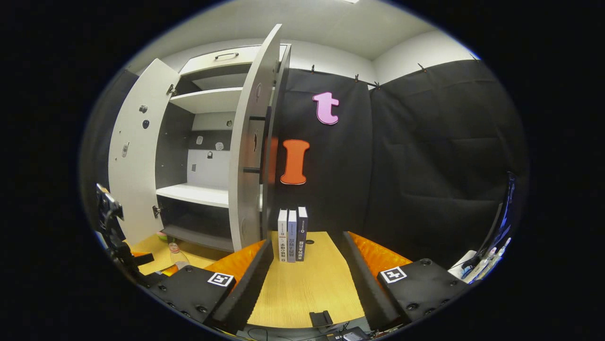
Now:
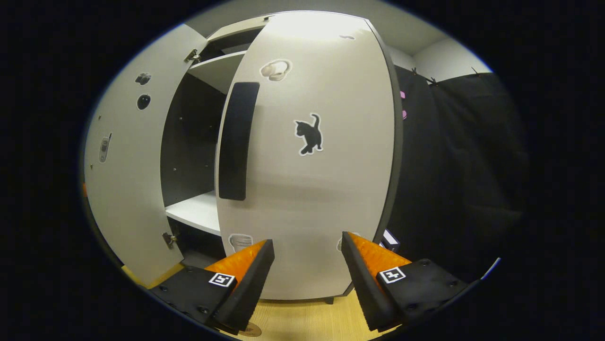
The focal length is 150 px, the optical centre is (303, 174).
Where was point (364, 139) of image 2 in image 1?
hidden
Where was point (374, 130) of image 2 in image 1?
hidden
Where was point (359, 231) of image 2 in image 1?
hidden
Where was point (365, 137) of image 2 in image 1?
hidden
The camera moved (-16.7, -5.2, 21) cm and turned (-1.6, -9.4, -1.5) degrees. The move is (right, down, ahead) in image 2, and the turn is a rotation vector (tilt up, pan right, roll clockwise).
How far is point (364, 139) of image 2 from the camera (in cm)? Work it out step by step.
In image 1: hidden, so can't triangulate
Depth by eye ≈ 19.0 cm
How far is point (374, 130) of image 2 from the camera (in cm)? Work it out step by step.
In image 1: hidden, so can't triangulate
Depth by eye ≈ 19.0 cm
